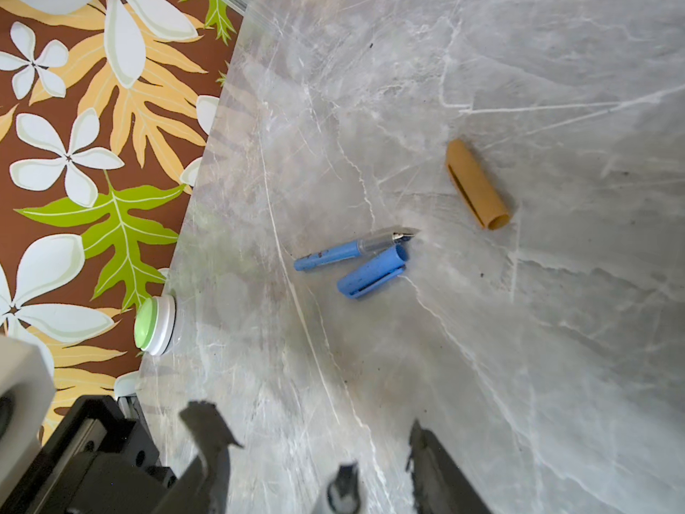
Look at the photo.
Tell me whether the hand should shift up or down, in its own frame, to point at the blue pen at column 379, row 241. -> down
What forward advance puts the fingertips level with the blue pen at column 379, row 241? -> ~15.9 centimeters
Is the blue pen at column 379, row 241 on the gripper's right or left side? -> right
